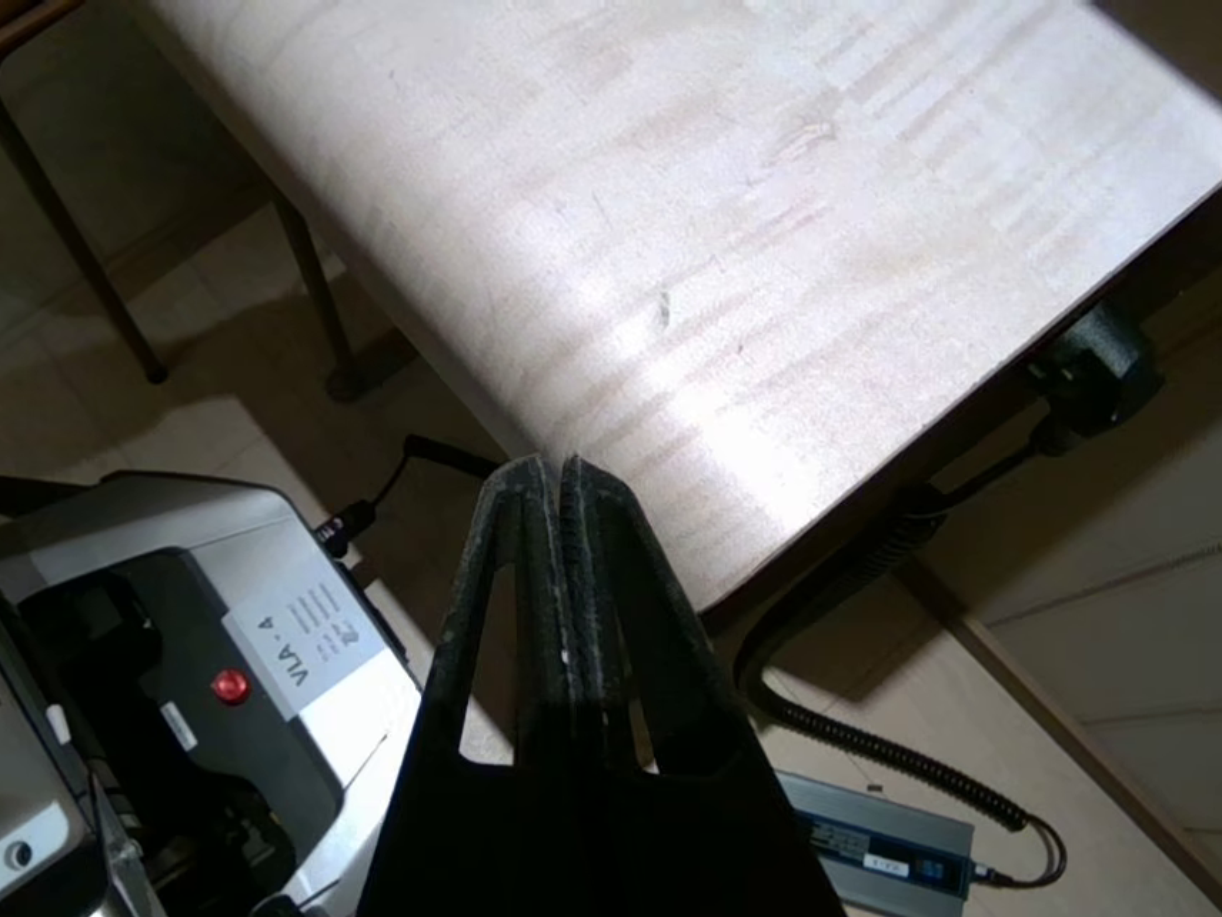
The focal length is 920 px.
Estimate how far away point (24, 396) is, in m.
1.10
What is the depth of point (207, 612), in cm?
75.5
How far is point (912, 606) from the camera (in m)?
1.00
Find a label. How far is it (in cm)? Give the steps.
Location: (303, 626)
Opposite edges: (258, 665), (355, 602)
Size in the image = √((355 − 258)² + (665 − 602)²) = 116 px
Actual size ≈ 9.3 cm
Depth = focal length × actual size ÷ size in the image = 920 × 9.3 ÷ 116 = 73.8 cm
